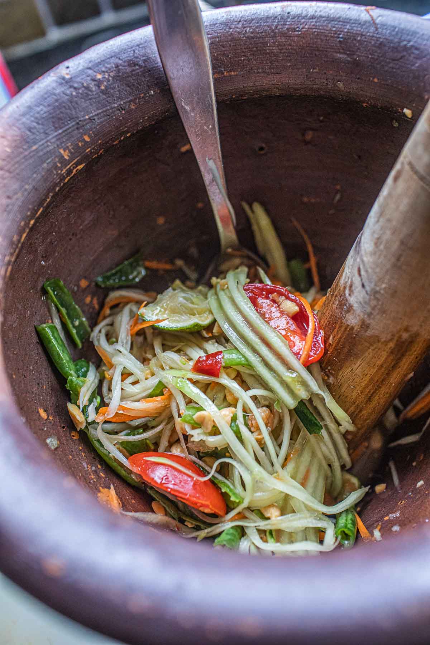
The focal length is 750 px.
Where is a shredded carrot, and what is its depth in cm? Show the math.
Location: (309, 253)
Opposite edges: (295, 217), (319, 290)
Size in pixels = sqrt((319 - 295)^2 + (290 - 217)^2) = 77 px
Physical size ≈ 4.2 cm
Depth = focal length * physical size / size in pixels = 750 * 4.2 / 77 = 40.9 cm
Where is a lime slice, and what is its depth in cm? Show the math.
Location: (180, 309)
Opposite edges: (143, 311), (209, 307)
Size in pixels = sqrt((209 - 143)^2 + (311 - 307)^2) = 66 px
Physical size ≈ 3.2 cm
Depth = focal length * physical size / size in pixels = 750 * 3.2 / 66 = 36.4 cm
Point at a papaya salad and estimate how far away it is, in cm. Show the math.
Location: (216, 402)
Opposite edges: (108, 273), (345, 546)
Size in pixels = sqrt((345 - 108)^2 + (546 - 273)^2) = 362 px
Physical size ≈ 16.4 cm
Depth = focal length * physical size / size in pixels = 750 * 16.4 / 362 = 34.0 cm
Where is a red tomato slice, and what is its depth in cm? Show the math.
Location: (178, 480)
Opposite edges: (132, 454), (226, 507)
Size in pixels = sqrt((226 - 132)^2 + (507 - 454)^2) = 108 px
Physical size ≈ 4.7 cm
Depth = focal length * physical size / size in pixels = 750 * 4.7 / 108 = 32.6 cm
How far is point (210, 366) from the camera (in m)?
0.34
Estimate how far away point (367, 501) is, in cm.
35.0
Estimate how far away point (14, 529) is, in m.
0.26
